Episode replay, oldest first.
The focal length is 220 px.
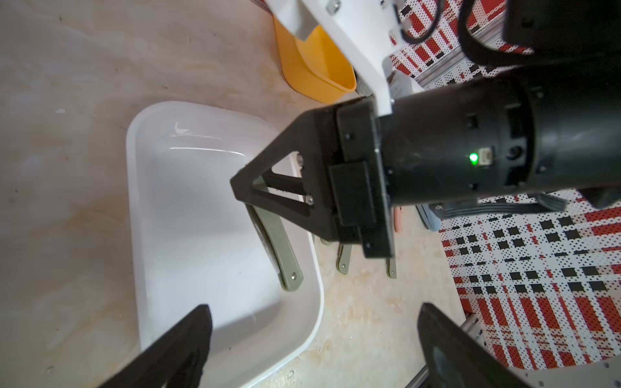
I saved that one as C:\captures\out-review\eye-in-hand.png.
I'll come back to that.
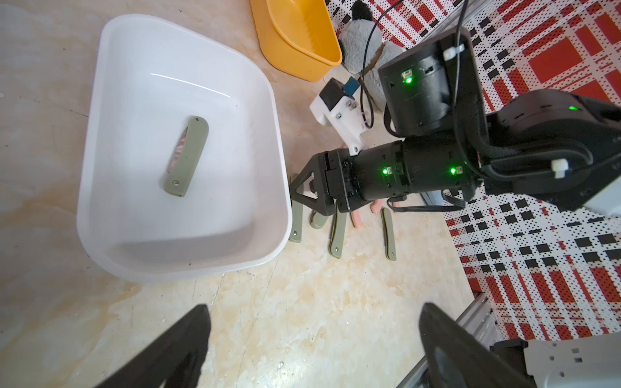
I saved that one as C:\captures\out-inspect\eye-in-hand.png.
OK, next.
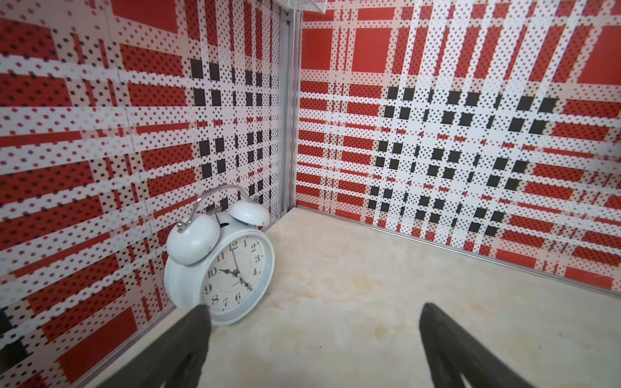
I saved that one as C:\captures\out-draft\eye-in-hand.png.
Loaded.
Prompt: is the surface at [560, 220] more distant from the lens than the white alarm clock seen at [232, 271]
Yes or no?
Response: yes

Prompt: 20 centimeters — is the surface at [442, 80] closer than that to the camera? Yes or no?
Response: no

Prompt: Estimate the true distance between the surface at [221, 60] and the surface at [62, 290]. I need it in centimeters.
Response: 31.3

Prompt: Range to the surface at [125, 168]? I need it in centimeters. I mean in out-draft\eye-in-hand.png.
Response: 23.9

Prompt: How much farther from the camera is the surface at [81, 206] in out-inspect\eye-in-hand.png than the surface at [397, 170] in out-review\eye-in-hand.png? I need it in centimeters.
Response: 3.8

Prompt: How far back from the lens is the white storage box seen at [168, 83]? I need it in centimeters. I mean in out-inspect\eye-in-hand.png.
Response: 27.0

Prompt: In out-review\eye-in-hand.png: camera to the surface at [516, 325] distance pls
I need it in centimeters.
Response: 58.7

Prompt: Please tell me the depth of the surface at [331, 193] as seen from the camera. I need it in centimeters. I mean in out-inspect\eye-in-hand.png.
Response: 24.1

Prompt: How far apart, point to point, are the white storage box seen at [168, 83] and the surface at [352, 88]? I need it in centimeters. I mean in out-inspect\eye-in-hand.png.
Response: 22.7

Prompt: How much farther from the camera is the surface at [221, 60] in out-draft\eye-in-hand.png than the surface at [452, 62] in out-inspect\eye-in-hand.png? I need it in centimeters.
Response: 16.3

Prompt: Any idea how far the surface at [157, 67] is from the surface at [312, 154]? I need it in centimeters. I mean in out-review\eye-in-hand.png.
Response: 28.5

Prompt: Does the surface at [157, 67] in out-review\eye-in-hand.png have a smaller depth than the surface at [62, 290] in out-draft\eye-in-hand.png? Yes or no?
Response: no

